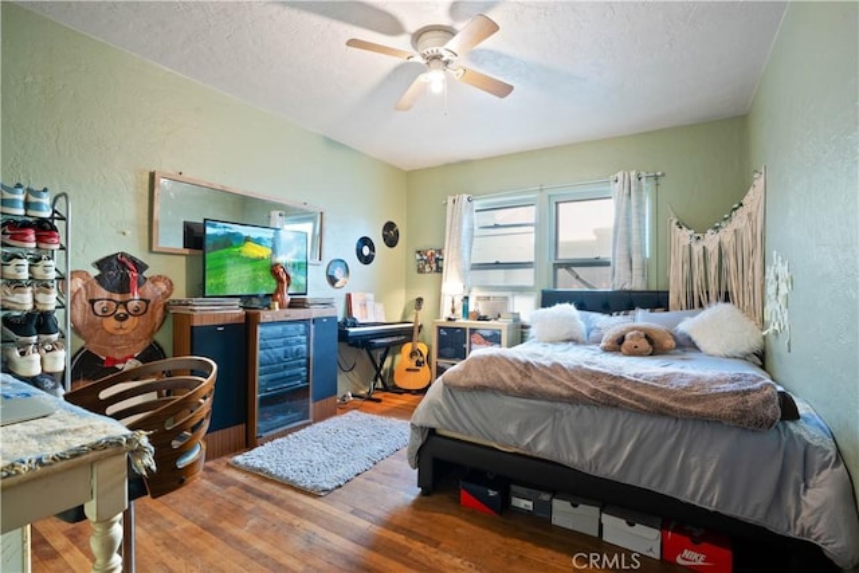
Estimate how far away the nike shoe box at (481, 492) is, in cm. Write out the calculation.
Edges: (459, 492), (508, 492)
Actual size ≈ 25.2 cm
Size in pixels = 508 - 459 = 49 px
Focal length ≈ 400 px
Distance = focal length × actual size / size in pixels = 400 × 25.2 / 49 = 205.7 cm
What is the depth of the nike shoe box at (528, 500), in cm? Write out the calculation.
Edges: (509, 495), (551, 506)
Actual size ≈ 21.3 cm
Size in pixels = √((551 - 509)² + (506 - 495)²) = 43 px
Distance = focal length × actual size / size in pixels = 400 × 21.3 / 43 = 198.1 cm
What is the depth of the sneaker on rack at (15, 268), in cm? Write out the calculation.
Edges: (15, 253), (15, 280)
Actual size ≈ 12.8 cm
Size in pixels = 280 - 253 = 27 px
Distance = focal length × actual size / size in pixels = 400 × 12.8 / 27 = 189.6 cm
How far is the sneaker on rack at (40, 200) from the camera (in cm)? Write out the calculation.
Edges: (43, 188), (43, 218)
Actual size ≈ 14.5 cm
Size in pixels = 218 - 188 = 30 px
Distance = focal length × actual size / size in pixels = 400 × 14.5 / 30 = 193.3 cm
